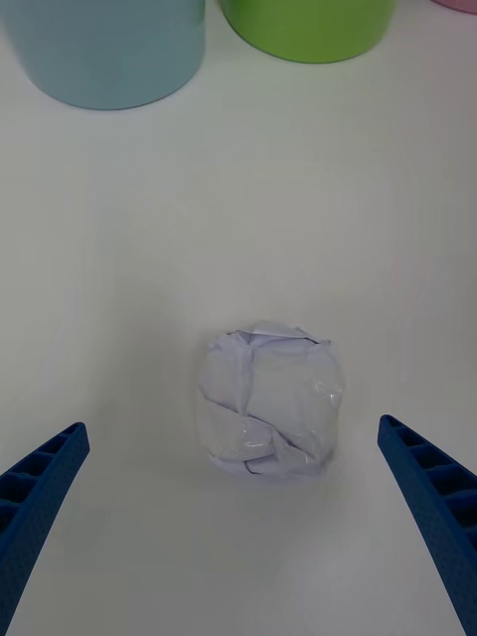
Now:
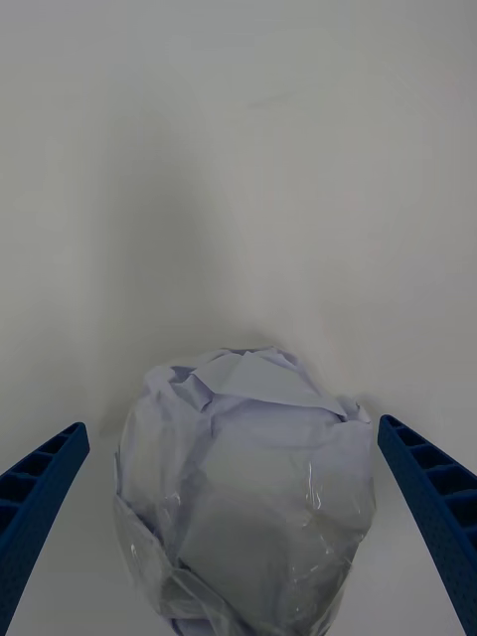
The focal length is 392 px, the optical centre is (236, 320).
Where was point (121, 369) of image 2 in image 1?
[187, 358]
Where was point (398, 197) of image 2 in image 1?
[335, 236]
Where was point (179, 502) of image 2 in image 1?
[243, 390]
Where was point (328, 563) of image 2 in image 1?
[325, 407]
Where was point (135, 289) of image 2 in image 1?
[187, 311]
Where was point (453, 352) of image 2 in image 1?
[387, 318]
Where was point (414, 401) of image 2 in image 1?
[369, 350]
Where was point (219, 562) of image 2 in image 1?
[269, 412]
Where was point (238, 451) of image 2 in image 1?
[269, 360]
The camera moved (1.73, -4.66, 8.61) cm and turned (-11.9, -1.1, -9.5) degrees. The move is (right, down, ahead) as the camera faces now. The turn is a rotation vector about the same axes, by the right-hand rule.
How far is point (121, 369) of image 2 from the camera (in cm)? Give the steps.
Match in image 1: (187, 358)
Lens distortion: small
With the camera's turn undone = (187, 358) rotated by (11.9, 1.1, 9.5) degrees = (196, 269)
Parallax in y = 269 − 369 = -100 px
Pixels from centre = 269 − 320 = -51 px
Depth = (focal length × move down − pixels from centre × move ahead) ÷ parallax = (392 × (-4.66) − (-51) × 8.61) ÷ (-100) = (-1826.72 − (-439.11)) ÷ (-100) = -1387.61 ÷ (-100) = 13.9 cm
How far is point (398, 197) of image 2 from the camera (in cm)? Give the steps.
Match in image 1: (335, 236)
Lens distortion: small
With the camera's turn undone = (335, 236) rotated by (11.9, 1.1, 9.5) degrees = (370, 165)
Parallax in y = 165 − 197 = -32 px
Pixels from centre = 165 − 320 = -155 px
Depth = (focal length × move down − pixels from centre × move ahead) ÷ parallax = (392 × (-4.66) − (-155) × 8.61) ÷ (-32) = (-1826.72 − (-1334.55)) ÷ (-32) = -492.17 ÷ (-32) = 15.4 cm
